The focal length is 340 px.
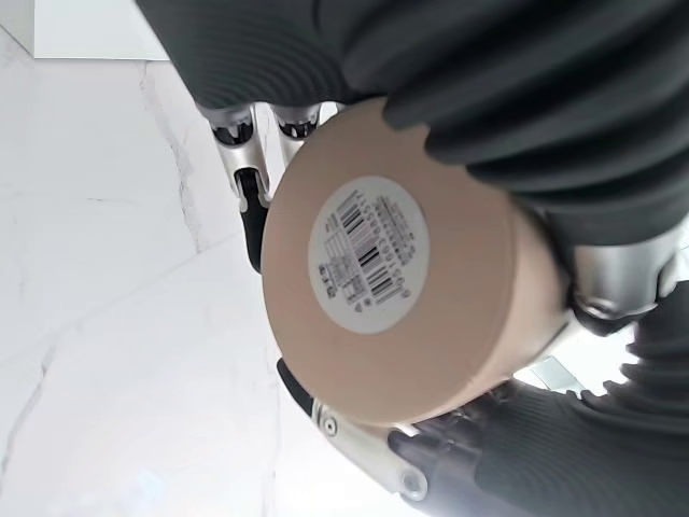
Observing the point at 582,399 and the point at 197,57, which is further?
the point at 582,399

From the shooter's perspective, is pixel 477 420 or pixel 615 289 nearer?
pixel 615 289

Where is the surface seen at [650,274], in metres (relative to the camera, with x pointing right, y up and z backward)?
(0.059, 0.001, -0.066)

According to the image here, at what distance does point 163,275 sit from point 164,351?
0.120 m

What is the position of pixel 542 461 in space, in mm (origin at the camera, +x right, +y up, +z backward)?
(57, -54, -99)

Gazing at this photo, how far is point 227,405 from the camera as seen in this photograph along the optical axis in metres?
0.530

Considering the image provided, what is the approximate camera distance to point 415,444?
11.3cm

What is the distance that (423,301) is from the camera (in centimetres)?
7.2

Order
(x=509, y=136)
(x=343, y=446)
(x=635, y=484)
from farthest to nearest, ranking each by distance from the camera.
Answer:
(x=343, y=446) > (x=635, y=484) > (x=509, y=136)

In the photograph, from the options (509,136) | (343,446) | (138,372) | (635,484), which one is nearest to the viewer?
(509,136)

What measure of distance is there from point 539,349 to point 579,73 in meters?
0.056

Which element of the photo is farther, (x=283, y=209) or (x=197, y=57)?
(x=283, y=209)

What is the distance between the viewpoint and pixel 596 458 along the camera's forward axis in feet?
0.306

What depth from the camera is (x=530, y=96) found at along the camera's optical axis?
4.8cm

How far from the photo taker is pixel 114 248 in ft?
1.674

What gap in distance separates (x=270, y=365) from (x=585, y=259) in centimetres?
55.2

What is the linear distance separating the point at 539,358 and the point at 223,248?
0.566 meters

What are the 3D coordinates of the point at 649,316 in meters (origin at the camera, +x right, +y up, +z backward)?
(0.070, -0.009, -0.077)

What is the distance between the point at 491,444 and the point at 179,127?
2.122ft

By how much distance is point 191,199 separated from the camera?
1.856 feet

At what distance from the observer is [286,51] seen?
0.200ft

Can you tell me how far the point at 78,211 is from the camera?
49.5 centimetres
